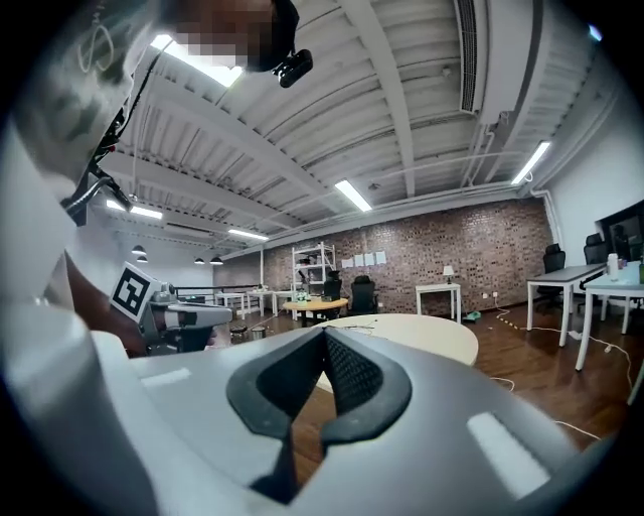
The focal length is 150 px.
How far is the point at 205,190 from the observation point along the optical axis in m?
2.252

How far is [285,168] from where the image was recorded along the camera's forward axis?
6.558ft

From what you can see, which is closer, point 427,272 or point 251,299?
point 427,272

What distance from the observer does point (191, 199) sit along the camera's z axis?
264.0 cm

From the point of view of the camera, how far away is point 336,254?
410.9 centimetres

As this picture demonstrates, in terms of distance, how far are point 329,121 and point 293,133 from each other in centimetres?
49.9

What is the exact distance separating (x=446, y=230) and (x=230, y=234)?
6097mm

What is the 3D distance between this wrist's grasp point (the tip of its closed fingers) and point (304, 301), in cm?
194.1

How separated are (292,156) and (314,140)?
18.12 inches

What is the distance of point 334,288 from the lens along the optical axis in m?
2.846

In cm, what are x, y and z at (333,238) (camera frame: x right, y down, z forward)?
(18.0, -41.8, 420.9)

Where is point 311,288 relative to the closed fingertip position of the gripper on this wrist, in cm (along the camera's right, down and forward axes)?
(-45.9, 99.9, 427.8)

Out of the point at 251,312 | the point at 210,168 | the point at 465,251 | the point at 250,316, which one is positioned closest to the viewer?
the point at 210,168

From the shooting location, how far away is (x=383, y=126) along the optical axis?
1.584m

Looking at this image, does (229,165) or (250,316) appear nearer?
(229,165)

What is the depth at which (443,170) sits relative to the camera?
2332 mm

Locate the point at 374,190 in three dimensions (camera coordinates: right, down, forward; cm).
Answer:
(108.0, -141.1, 320.3)

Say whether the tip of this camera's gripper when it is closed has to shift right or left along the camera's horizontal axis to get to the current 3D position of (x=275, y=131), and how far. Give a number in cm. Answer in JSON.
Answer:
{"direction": "left", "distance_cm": 66.5}

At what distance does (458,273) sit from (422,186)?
2.065 m

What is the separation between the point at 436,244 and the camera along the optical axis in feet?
9.511

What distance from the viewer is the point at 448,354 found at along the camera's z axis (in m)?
0.453

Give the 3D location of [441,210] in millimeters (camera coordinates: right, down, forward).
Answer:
(2566, -969, 2863)

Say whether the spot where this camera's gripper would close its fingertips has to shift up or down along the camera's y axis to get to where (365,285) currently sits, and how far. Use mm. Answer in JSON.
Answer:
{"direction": "down", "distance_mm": 622}

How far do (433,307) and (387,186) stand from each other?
2.827 metres

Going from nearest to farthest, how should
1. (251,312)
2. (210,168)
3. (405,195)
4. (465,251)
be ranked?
(210,168), (465,251), (405,195), (251,312)

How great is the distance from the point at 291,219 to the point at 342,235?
5.187 ft
